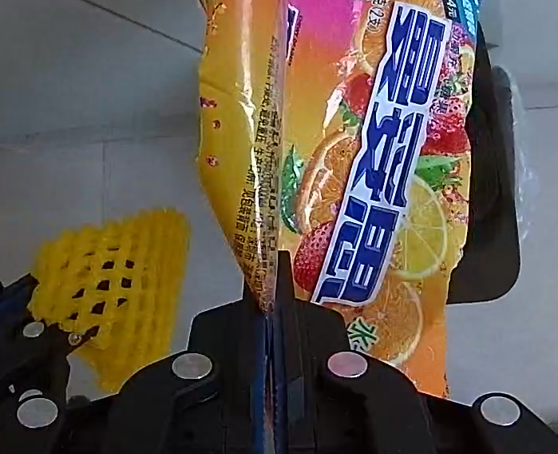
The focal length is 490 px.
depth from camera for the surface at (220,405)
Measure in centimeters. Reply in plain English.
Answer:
The range from the camera to the surface at (220,405) is 7.8 centimeters.
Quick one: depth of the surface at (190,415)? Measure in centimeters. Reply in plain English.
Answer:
The distance between the lens and the surface at (190,415) is 7.6 centimeters.
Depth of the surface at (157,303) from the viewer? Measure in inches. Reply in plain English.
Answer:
In this image, the depth of the surface at (157,303) is roughly 6.0 inches.
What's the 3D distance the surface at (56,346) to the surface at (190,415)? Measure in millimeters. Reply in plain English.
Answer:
Measured point to point, the surface at (56,346) and the surface at (190,415) are 71 millimeters apart.
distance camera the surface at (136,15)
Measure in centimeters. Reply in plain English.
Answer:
The z-distance from the camera to the surface at (136,15) is 30.9 centimeters.
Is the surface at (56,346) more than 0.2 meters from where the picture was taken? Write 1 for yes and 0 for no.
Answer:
0
